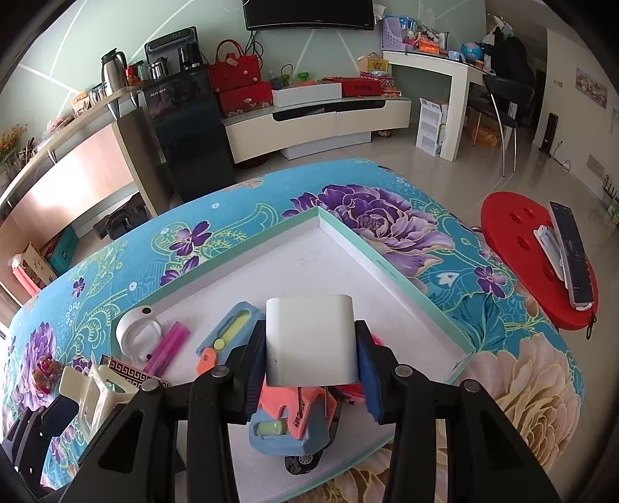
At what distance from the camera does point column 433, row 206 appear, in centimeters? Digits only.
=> 31.3
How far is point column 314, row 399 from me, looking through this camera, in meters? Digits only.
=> 0.116
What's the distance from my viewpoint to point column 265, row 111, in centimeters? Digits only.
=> 109.5
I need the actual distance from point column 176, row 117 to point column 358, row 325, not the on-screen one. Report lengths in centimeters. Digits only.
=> 121.1
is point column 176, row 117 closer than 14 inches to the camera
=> No.
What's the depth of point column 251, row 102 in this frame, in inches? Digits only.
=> 43.7
